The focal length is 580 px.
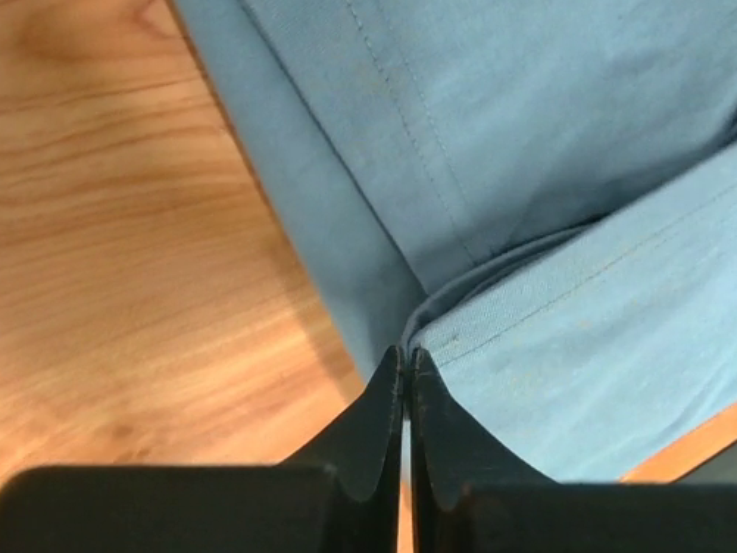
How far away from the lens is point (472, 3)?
0.129 metres

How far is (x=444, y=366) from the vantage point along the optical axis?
6.60 inches

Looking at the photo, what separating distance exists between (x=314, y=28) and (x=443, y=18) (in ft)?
0.098

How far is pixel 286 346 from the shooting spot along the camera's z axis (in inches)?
6.77

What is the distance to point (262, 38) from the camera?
4.67 inches

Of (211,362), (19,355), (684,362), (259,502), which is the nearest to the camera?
(259,502)

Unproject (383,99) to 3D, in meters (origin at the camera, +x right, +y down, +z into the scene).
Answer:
(0.004, -0.041, 0.134)

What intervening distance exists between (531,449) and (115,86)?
18.8 centimetres

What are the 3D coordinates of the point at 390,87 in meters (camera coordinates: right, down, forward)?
(0.005, -0.044, 0.133)

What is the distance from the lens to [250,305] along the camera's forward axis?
0.521 ft

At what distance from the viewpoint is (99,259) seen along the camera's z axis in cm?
13.5

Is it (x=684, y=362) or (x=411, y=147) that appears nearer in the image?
(x=411, y=147)

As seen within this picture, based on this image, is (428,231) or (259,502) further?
(428,231)

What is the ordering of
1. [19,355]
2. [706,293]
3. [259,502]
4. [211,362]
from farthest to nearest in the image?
[706,293], [211,362], [19,355], [259,502]

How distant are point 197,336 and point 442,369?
6.9cm

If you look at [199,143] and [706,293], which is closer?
[199,143]

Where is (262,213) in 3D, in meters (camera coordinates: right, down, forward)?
(-0.026, -0.015, 0.145)

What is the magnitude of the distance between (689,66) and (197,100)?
0.135 metres

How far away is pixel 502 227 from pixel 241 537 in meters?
0.147

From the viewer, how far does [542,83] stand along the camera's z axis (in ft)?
0.479

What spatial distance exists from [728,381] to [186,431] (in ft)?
0.825

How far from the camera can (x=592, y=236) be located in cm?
16.8

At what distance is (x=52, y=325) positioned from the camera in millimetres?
140
